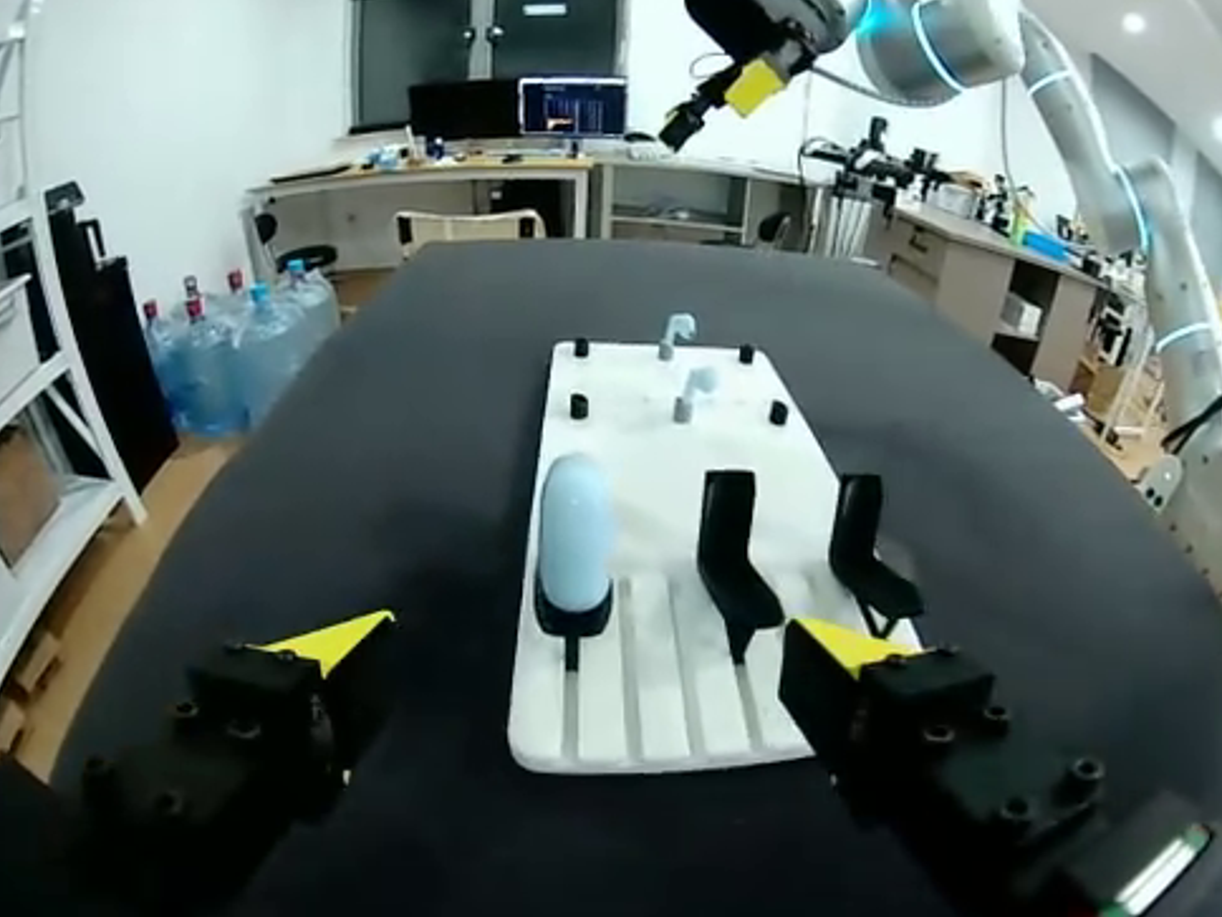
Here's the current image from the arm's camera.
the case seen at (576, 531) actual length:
51 millimetres
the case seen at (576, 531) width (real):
23 millimetres
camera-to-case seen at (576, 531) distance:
163 millimetres
